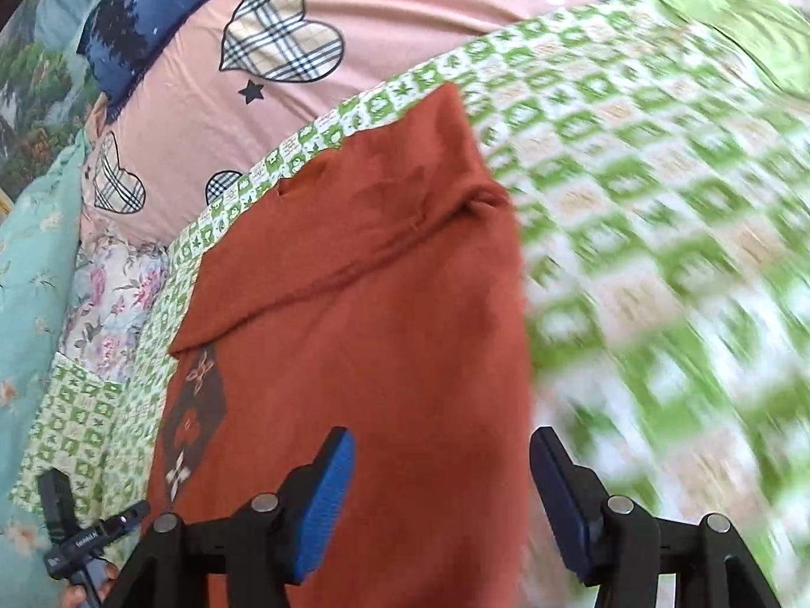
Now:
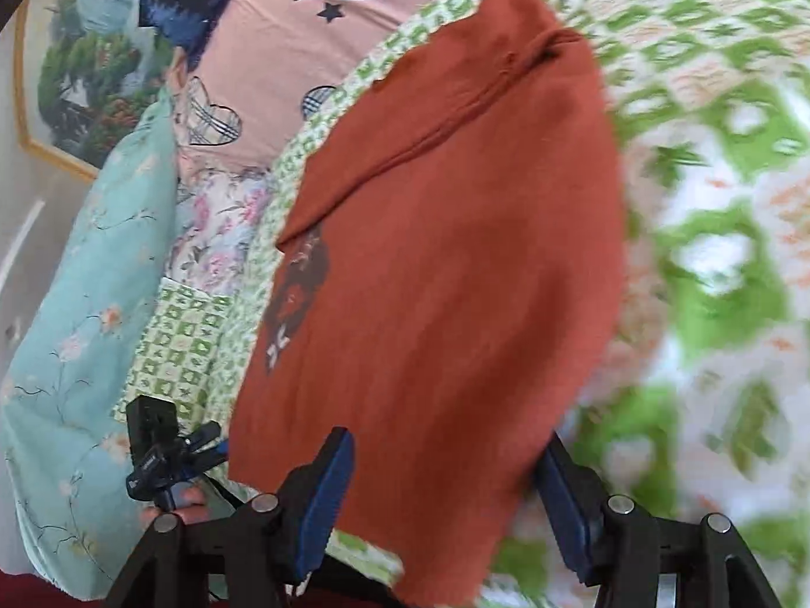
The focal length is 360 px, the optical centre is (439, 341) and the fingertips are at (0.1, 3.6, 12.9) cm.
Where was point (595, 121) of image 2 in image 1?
[510, 331]
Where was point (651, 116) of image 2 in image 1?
[570, 339]
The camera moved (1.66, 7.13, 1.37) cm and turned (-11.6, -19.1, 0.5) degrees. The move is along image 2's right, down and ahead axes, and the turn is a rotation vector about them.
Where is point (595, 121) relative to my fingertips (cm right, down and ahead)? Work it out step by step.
In image 1: (510, 331)
Lens distortion: too large to triangulate
Depth ≈ 13.5 cm
Right of the camera ≈ 7.4 cm
Down from the camera ≈ -10.4 cm
Offset = (right, down, depth) - fingertips = (7.4, -10.4, 13.5) - (0.1, 3.6, 12.9) = (7.3, -14.0, 0.6) cm
Between the fingers? no
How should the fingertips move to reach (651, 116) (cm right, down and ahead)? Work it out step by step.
In image 1: (570, 339)
Lens distortion: too large to triangulate
Depth ≈ 11.8 cm
Right of the camera ≈ 9.6 cm
Down from the camera ≈ -10.2 cm
Offset = (right, down, depth) - fingertips = (9.6, -10.2, 11.8) - (0.1, 3.6, 12.9) = (9.5, -13.8, -1.1) cm
Between the fingers? no
